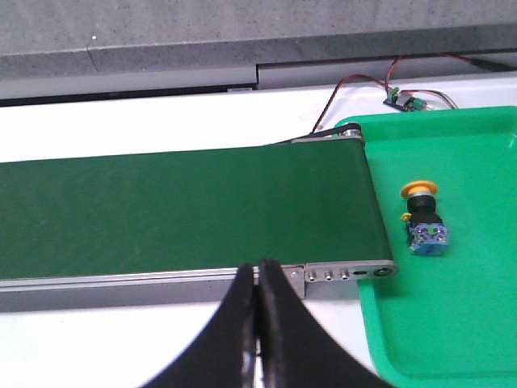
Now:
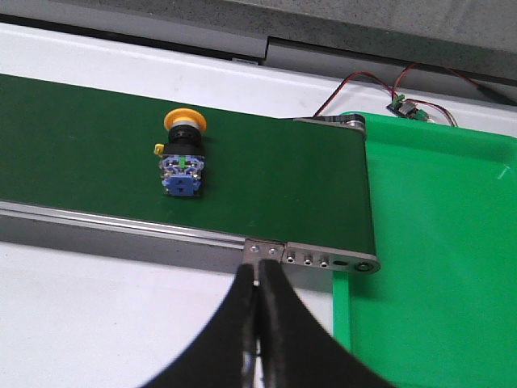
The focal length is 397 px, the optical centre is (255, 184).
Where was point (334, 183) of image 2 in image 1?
[341, 196]
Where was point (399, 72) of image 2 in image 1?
[389, 65]
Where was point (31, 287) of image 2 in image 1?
[89, 347]
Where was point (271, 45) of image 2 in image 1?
[260, 70]
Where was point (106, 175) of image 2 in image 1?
[132, 235]
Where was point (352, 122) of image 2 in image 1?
[348, 131]
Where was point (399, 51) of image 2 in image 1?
[383, 48]
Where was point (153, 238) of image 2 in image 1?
[184, 283]
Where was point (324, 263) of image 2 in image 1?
[344, 276]
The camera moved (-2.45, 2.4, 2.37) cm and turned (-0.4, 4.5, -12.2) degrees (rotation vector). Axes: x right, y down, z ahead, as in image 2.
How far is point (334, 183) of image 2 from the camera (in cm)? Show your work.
In image 1: (341, 196)
Lens distortion: small
With the camera's turn undone = (341, 196) rotated by (0.4, -4.5, 12.2) degrees = (305, 207)
Shift in x = 305 - 334 = -29 px
Pixels from centre = 305 - 255 = 50 px
Depth = (focal length * move right - pixels from centre * move ahead) / shift = (397 * (-2.45) - 50 * 2.37) / (-29) = (-972.65 - 118.5) / (-29) = -1091.15 / (-29) = 37.6 cm
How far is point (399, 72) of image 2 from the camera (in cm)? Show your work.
In image 1: (389, 65)
Lens distortion: small
With the camera's turn undone = (389, 65) rotated by (0.4, -4.5, 12.2) degrees = (377, 92)
Shift in x = 377 - 399 = -22 px
Pixels from centre = 377 - 255 = 122 px
Depth = (focal length * move right - pixels from centre * move ahead) / shift = (397 * (-2.45) - 122 * 2.37) / (-22) = (-972.65 - 289.14) / (-22) = -1261.79 / (-22) = 57.4 cm
